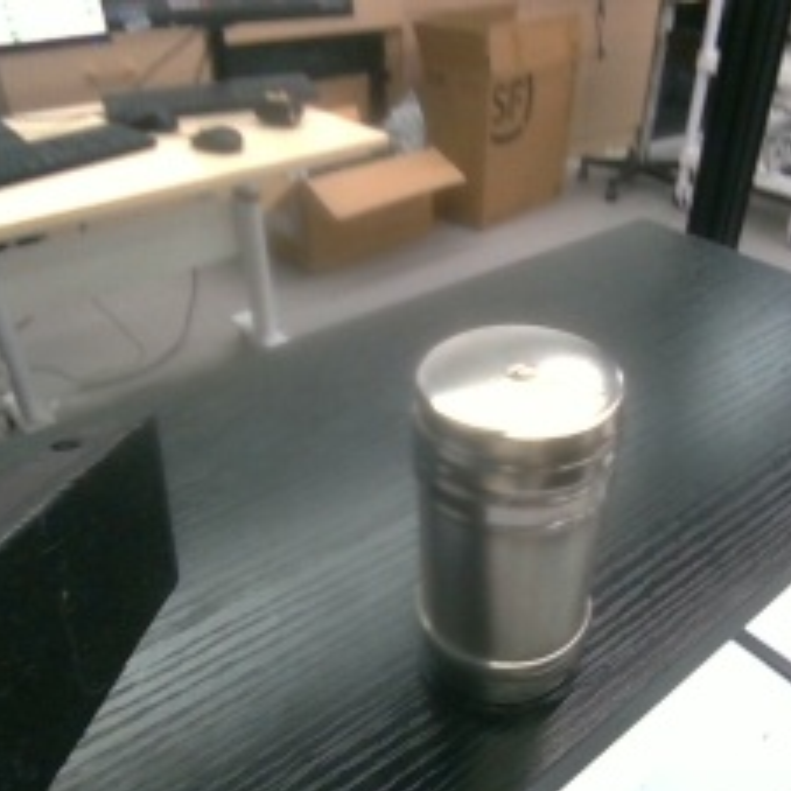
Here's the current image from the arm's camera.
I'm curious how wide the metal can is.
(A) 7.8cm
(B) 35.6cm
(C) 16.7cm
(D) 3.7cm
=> D
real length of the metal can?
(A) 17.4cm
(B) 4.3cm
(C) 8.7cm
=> C
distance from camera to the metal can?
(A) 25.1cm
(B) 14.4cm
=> B
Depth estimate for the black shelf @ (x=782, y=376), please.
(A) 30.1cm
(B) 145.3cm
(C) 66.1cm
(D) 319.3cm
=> A
